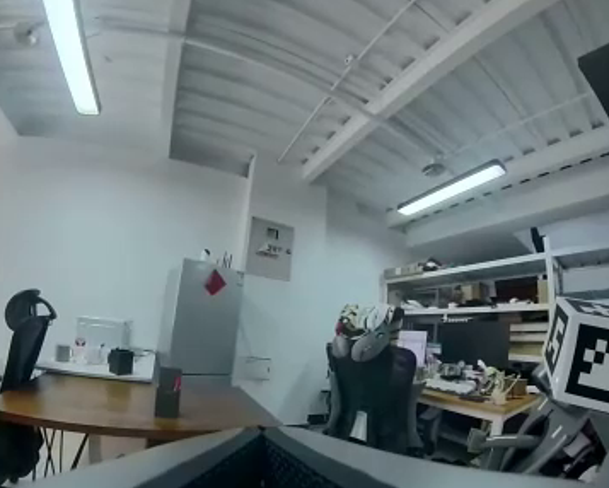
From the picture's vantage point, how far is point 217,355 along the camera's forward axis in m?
1.724

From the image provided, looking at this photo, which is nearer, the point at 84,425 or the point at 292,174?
the point at 84,425

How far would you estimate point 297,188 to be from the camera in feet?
9.842

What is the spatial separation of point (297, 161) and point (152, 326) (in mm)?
2334

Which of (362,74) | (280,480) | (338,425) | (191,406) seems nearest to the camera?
(280,480)

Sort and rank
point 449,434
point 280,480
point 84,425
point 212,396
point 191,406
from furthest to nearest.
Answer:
point 449,434 > point 212,396 > point 191,406 > point 84,425 > point 280,480

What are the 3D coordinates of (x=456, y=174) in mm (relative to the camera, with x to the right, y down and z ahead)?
(1513, -731, 2505)

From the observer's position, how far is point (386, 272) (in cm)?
353.3

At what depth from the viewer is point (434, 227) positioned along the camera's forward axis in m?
3.745

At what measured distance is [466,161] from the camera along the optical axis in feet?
8.792

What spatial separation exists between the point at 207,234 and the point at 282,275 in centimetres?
86.6

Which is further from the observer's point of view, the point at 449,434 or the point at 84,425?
the point at 449,434

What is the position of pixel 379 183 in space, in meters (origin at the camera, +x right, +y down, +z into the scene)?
(0.942, -0.773, 3.310)

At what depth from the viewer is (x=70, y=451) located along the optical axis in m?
0.942

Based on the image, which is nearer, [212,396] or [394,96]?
[212,396]

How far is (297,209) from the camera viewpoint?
2918 mm

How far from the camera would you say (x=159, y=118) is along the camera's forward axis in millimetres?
2187

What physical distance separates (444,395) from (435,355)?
809 mm

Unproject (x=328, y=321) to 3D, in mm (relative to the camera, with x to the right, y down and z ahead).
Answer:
(281, 855, 2793)

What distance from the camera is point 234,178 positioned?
2.837 m

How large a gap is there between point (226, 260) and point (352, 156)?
1.746 metres

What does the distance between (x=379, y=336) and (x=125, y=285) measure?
82.62 inches

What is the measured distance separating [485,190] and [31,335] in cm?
425.9
